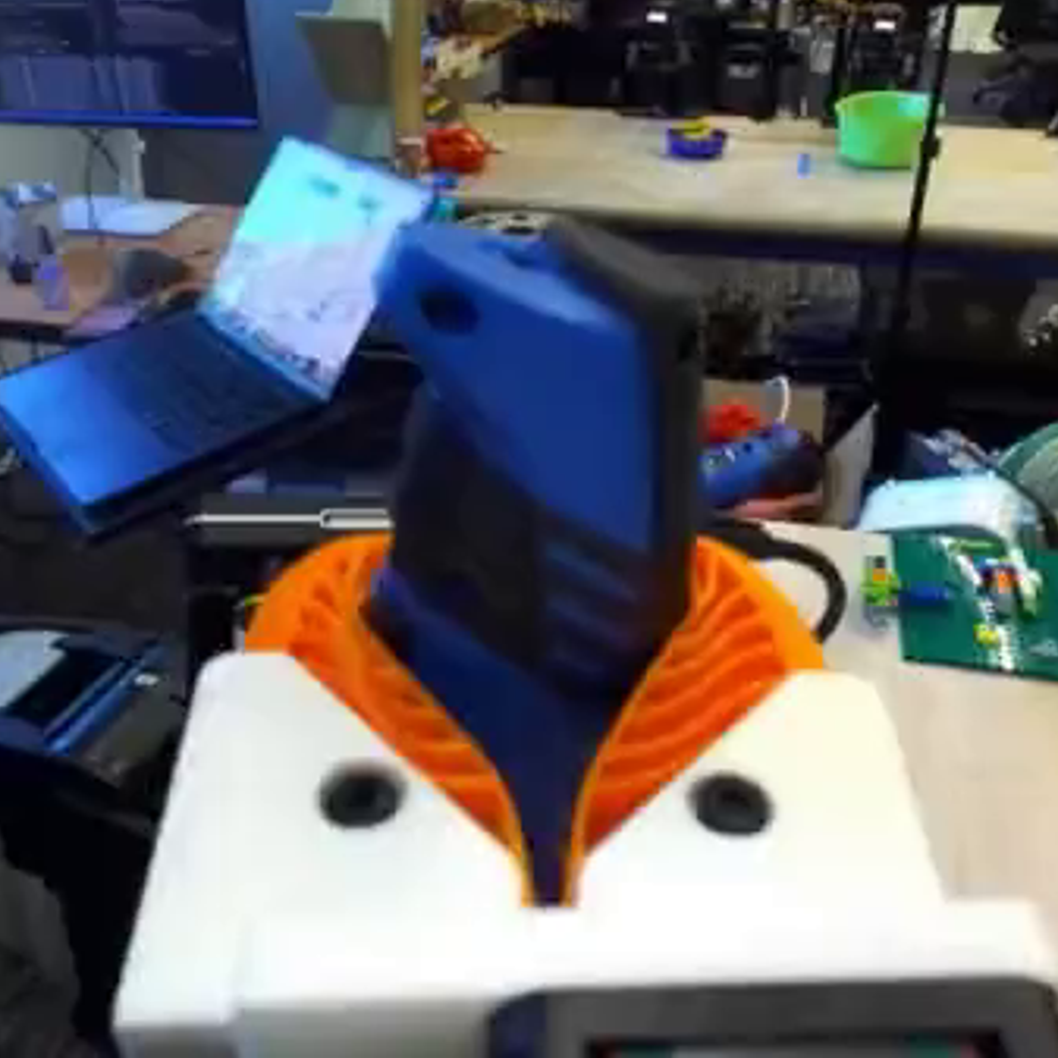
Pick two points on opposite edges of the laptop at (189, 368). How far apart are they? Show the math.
Actual span: about 43.5 cm
Edge pixels: (47, 484), (415, 185)
Span in pixels = sqrt((415 - 47)^2 + (484 - 185)^2) = 474 px
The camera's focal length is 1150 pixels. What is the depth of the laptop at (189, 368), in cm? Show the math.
Distance = focal length * actual span / span in pixels = 1150 * 43.5 / 474 = 105.5 cm
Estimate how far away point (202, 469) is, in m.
1.004
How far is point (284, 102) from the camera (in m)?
2.494
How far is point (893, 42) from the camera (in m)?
3.060
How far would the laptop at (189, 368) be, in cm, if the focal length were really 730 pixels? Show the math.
Distance = focal length * actual span / span in pixels = 730 * 43.5 / 474 = 67.0 cm
